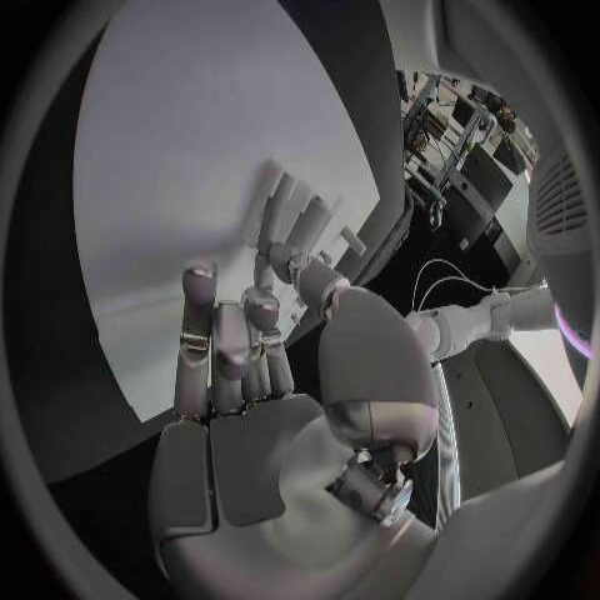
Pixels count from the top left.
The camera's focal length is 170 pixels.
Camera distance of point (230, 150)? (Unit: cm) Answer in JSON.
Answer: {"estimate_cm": 8.2}
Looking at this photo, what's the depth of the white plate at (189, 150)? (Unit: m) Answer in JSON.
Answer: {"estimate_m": 0.065}
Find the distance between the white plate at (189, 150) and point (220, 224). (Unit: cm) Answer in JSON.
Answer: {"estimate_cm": 5.1}
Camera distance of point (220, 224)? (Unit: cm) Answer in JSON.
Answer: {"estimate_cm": 11.2}
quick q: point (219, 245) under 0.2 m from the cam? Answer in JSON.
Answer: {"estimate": true}
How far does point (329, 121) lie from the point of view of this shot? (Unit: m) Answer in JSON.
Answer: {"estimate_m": 0.110}
